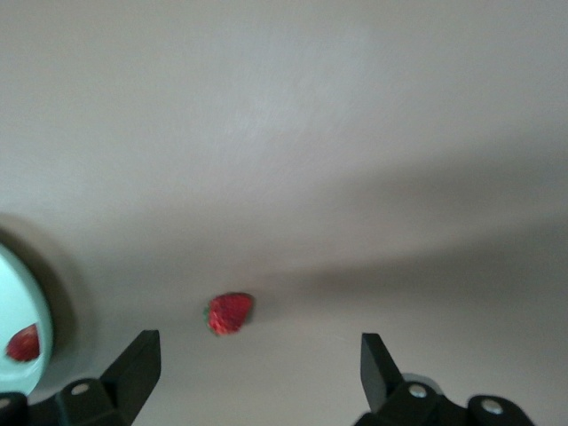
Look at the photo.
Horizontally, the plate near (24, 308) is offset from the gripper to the left.
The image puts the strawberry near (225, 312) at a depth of 27.4 cm.
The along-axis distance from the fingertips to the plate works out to 17.2 cm.
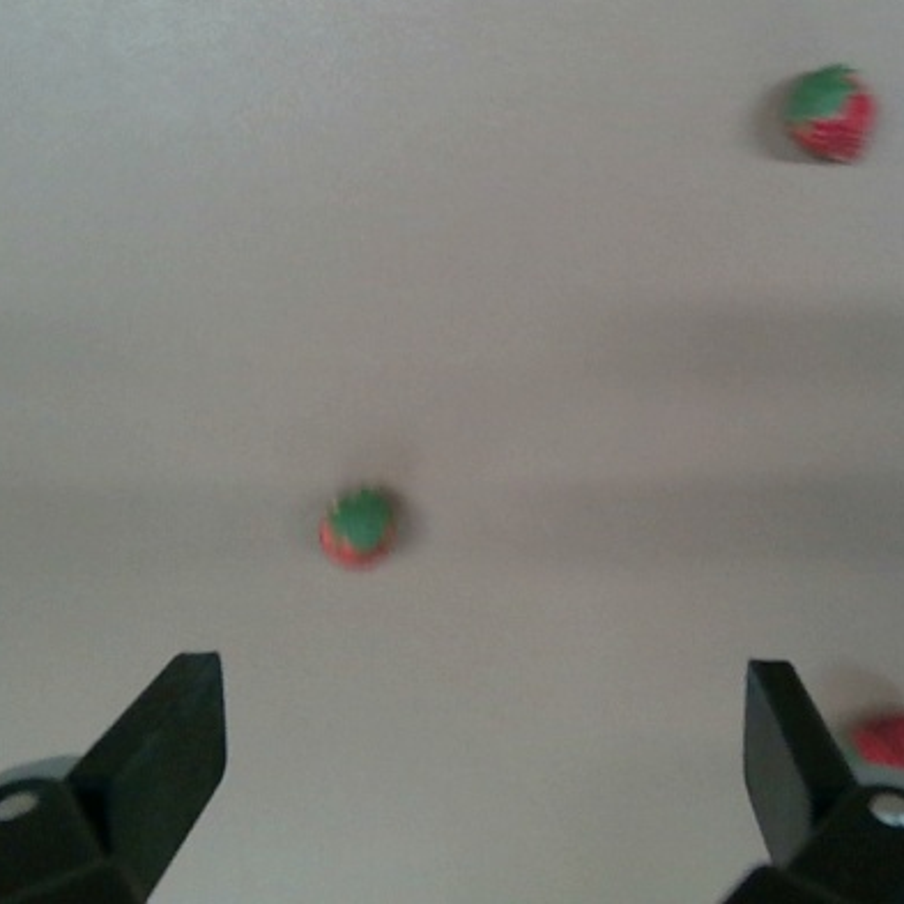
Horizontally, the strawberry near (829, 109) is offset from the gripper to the right.
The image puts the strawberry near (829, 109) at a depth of 31.6 cm.
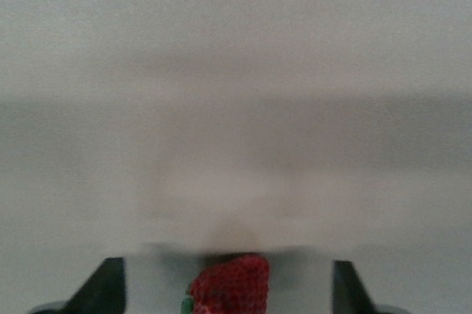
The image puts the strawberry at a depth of 15.0 cm.
